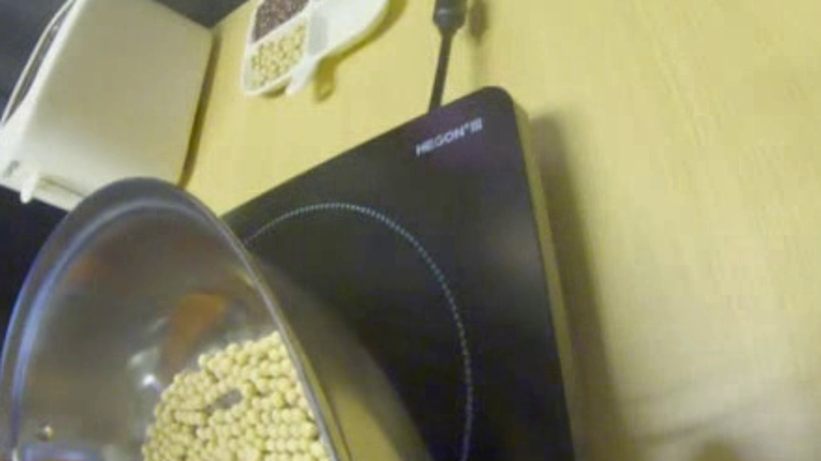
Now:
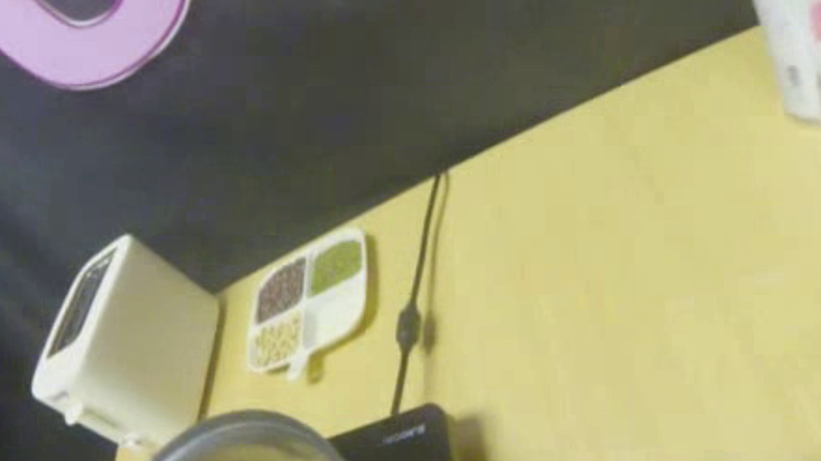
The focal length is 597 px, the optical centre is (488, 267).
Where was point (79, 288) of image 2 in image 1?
[41, 46]
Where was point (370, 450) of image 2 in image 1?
[393, 167]
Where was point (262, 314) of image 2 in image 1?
[259, 31]
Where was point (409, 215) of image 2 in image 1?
out of view
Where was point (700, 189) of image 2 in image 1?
out of view
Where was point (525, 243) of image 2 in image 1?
out of view
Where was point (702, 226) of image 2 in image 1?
out of view
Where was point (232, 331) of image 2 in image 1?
[227, 60]
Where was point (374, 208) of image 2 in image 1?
out of view
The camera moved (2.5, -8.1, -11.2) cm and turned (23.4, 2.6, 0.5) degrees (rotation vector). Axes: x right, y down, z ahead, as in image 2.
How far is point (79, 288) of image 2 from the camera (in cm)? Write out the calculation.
In image 1: (41, 46)
Lens distortion: too large to triangulate
Estimated depth: about 58.0 cm
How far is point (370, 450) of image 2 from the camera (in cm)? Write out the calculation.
In image 1: (393, 167)
Lens distortion: too large to triangulate
Estimated depth: about 36.8 cm
